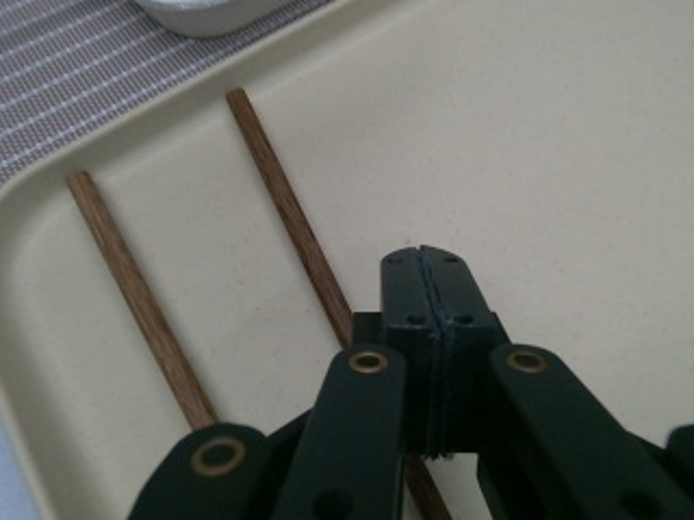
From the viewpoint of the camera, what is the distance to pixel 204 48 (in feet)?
0.587

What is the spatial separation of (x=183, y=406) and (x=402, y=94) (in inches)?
4.67

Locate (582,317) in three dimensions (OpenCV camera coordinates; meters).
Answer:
(0.064, 0.016, 0.124)

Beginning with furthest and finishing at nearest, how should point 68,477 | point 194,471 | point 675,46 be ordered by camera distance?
point 675,46 > point 68,477 > point 194,471

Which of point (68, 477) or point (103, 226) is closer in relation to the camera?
point (68, 477)

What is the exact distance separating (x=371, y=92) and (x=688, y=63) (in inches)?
4.47

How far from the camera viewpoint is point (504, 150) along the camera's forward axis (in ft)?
0.488

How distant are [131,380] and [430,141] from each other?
0.112 meters

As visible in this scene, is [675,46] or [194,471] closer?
[194,471]

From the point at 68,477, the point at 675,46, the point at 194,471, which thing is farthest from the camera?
the point at 675,46

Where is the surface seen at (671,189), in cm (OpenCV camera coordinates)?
(10.0, -2.2, 13.9)

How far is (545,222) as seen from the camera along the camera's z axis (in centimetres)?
13.7

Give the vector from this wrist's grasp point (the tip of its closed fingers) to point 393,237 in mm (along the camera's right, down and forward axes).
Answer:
(-1, -14, 25)

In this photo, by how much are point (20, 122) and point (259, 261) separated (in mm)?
105

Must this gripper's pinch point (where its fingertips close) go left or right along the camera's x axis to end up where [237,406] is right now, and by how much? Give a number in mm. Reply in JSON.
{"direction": "left", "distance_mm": 43}

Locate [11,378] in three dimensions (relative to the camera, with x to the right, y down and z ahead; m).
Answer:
(-0.081, 0.029, 0.118)

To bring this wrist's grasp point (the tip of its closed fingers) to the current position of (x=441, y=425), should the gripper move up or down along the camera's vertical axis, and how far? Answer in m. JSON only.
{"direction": "down", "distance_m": 0.021}

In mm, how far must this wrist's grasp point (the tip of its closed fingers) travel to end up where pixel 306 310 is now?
31

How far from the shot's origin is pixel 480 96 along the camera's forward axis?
0.521 ft

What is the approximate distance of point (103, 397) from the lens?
12.3 cm

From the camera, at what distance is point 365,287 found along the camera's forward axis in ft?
0.431

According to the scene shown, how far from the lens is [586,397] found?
6.2 centimetres

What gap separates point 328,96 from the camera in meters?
0.162

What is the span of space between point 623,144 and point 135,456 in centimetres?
16.7

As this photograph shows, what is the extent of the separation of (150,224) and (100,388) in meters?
0.049

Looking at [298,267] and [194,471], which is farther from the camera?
[298,267]

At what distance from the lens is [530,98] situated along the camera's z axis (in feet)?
0.516
